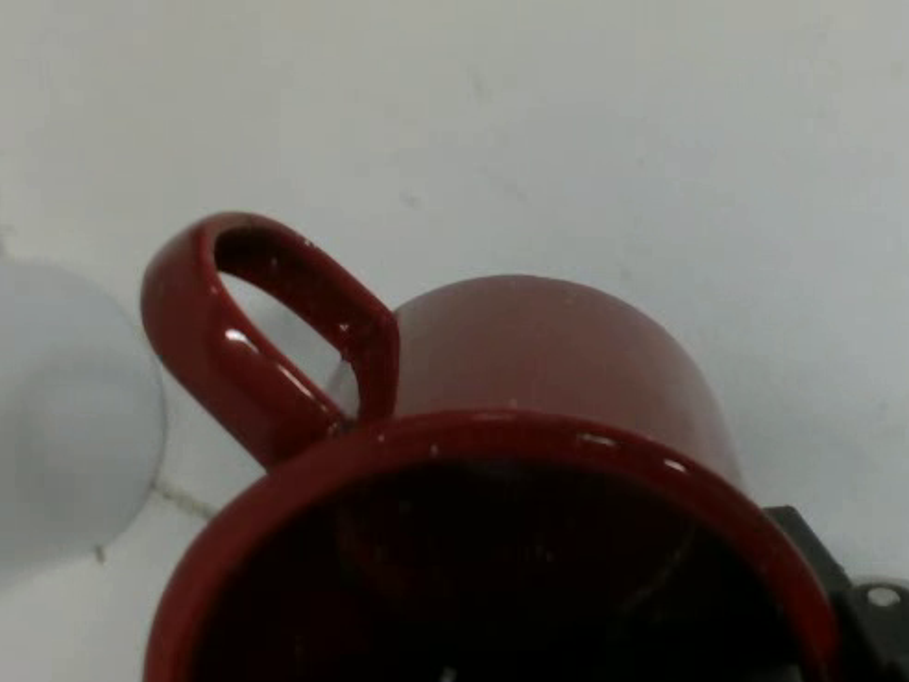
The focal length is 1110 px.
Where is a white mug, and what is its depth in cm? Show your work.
Pixel: (72, 387)
Edge pixels: (74, 276), (74, 555)
Size in the image = 555 − 276 = 279 px
Actual size ≈ 6.8 cm
Distance from the camera = focal length × actual size / size in the image = 1110 × 6.8 / 279 = 27.1 cm
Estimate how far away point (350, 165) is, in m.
0.260
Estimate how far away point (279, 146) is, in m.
0.262
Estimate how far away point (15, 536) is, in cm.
26.4
